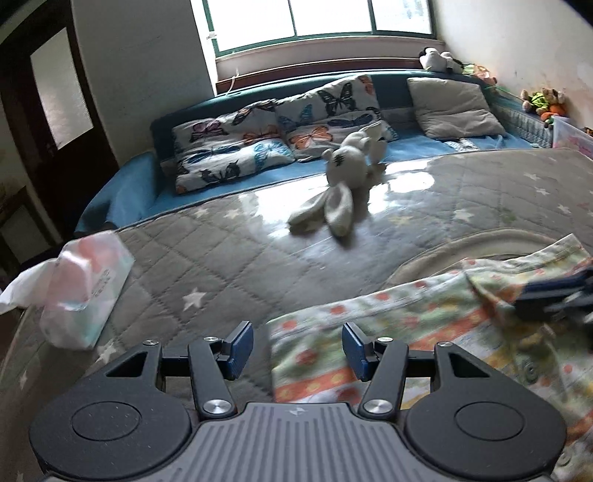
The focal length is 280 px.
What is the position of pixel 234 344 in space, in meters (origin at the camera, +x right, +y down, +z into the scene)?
(-0.025, 0.033, 0.099)

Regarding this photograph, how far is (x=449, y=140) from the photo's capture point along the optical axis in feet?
4.099

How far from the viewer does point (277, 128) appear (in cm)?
127.6

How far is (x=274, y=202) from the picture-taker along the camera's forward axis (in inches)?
12.37

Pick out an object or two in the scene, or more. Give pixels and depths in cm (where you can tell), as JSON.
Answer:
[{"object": "window", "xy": [315, 22]}, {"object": "white plush rabbit", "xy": [345, 173], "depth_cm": 28.5}, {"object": "grey quilted bedspread", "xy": [207, 259], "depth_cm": 25.5}, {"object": "printed garment", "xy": [389, 333]}, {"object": "soft tissue pack", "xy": [85, 289], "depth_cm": 18.9}]

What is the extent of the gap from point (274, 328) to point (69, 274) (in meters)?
0.191

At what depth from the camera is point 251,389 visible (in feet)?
0.500

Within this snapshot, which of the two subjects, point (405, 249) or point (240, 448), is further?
point (405, 249)

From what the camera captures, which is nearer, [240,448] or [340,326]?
[240,448]

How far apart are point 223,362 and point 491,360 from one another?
0.154 m

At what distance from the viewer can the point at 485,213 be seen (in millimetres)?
240

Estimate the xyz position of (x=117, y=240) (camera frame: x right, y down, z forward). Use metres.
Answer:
(-0.188, -0.018, 0.239)

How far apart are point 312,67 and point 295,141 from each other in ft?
2.526

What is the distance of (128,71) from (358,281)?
1641 millimetres

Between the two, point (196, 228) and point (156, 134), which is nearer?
point (196, 228)

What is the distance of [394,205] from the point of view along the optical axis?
273 millimetres

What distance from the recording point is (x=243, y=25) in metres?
1.482

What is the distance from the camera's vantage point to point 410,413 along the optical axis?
0.056 m
